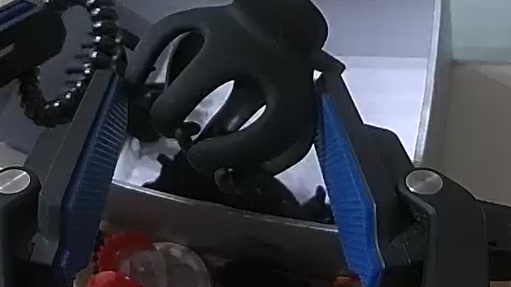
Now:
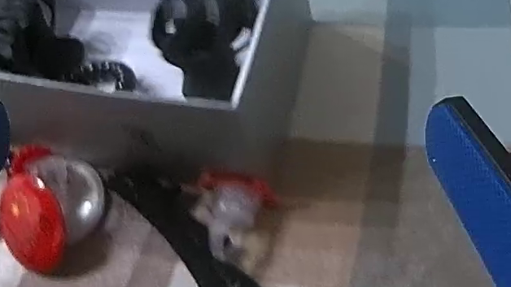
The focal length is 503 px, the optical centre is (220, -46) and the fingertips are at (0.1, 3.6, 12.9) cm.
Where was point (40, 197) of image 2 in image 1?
out of view
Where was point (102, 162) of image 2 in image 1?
[211, 249]
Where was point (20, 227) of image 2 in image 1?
out of view
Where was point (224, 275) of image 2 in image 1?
out of view
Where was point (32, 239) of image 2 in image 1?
out of view
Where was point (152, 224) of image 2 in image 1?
out of view
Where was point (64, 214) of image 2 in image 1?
out of view
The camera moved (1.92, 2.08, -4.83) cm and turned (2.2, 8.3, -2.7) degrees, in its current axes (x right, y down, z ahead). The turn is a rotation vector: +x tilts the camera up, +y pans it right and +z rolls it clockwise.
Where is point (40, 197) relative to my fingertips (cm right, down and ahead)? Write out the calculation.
In image 1: out of view, so can't triangulate
Depth ≈ 17.2 cm
Right of the camera ≈ -7.1 cm
Down from the camera ≈ 9.6 cm
Offset = (right, down, depth) − fingertips = (-7.1, 9.6, 17.2) − (0.1, 3.6, 12.9) = (-7.2, 6.0, 4.3) cm
Between the fingers? no
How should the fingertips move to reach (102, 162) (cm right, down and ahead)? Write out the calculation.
In image 1: (211, 249)
Lens distortion: too large to triangulate
Depth ≈ 19.6 cm
Right of the camera ≈ -5.0 cm
Down from the camera ≈ 8.8 cm
Offset = (right, down, depth) − fingertips = (-5.0, 8.8, 19.6) − (0.1, 3.6, 12.9) = (-5.1, 5.2, 6.7) cm
Between the fingers? no
